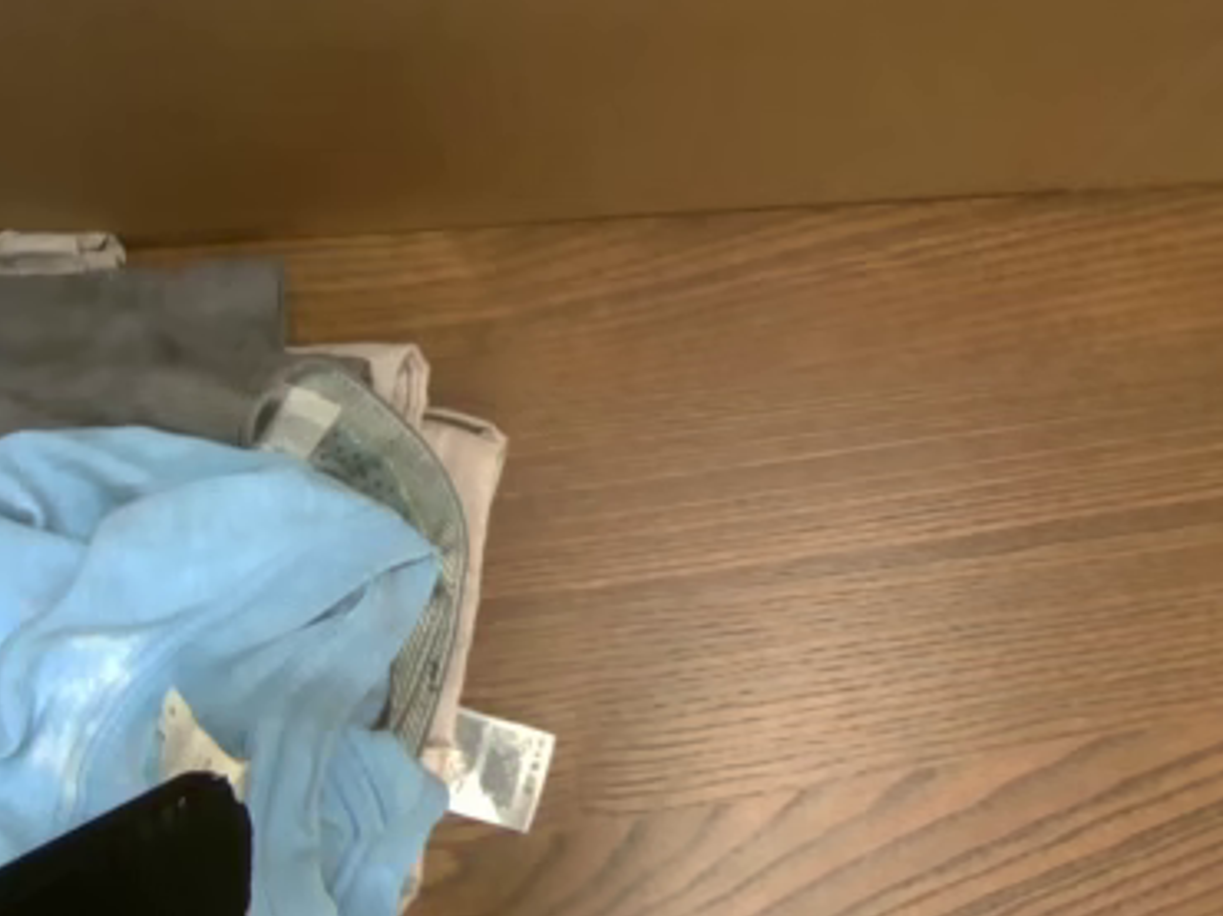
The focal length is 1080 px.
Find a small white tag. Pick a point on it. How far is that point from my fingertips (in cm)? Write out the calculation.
Where the fingertips would meet: at (753, 835), depth ~ 9.5 cm
Small white tag: at (500, 752), depth ~ 39.9 cm
Ahead = object depth - fingertip depth = 39.9 - 9.5 = 30.4 cm
Right of the fingertips ~ -9.7 cm
Down from the fingertips ~ 7.7 cm
Distance = sqrt(ahead**2 + right**2 + down**2) = sqrt(30.4**2 + (-9.7)**2 + 7.7**2) = 32.8 cm
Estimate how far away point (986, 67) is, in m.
0.404
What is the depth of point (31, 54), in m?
0.315
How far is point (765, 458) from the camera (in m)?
0.461
